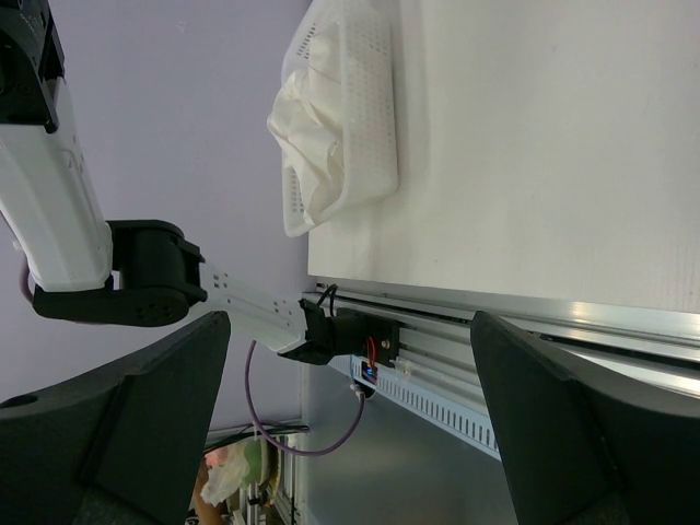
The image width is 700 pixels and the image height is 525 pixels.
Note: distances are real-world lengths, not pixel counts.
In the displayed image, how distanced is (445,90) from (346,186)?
17.2cm

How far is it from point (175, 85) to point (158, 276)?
1.979ft

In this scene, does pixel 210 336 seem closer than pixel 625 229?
Yes

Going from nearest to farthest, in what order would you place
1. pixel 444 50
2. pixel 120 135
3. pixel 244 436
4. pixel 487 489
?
pixel 487 489 → pixel 444 50 → pixel 120 135 → pixel 244 436

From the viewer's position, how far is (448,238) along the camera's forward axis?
0.522m

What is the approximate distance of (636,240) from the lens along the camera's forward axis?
0.323 meters

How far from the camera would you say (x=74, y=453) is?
68mm

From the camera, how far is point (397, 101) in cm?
63.2

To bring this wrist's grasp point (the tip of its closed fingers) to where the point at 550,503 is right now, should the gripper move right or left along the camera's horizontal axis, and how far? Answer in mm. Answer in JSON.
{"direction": "right", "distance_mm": 45}

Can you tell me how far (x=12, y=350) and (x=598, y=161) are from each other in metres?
0.908

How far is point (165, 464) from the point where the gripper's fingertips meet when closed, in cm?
7.0

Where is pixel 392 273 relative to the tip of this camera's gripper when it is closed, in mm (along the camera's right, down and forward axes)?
(58, -9, 487)

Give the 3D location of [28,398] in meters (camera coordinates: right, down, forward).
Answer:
(-0.061, 0.024, 0.079)

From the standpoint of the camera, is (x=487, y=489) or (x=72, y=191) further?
(x=487, y=489)

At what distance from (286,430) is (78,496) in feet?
3.025

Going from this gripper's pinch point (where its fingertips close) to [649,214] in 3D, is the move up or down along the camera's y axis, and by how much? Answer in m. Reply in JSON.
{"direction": "up", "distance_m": 0.058}

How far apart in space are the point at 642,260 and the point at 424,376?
0.306 meters

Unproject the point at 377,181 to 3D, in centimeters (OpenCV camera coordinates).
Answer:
(3.2, -11.8, 58.6)

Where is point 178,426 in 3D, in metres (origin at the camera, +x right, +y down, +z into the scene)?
(-0.044, 0.040, 0.107)

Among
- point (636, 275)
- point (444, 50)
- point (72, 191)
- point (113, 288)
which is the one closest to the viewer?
point (72, 191)

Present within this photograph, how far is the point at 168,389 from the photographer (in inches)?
4.02

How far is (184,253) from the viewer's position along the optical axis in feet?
1.448

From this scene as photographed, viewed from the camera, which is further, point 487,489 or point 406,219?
point 406,219

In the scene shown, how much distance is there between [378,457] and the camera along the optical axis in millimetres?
659

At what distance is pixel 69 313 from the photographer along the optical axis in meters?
0.376

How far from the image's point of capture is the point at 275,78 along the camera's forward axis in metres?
0.936

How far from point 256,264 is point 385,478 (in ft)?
1.658
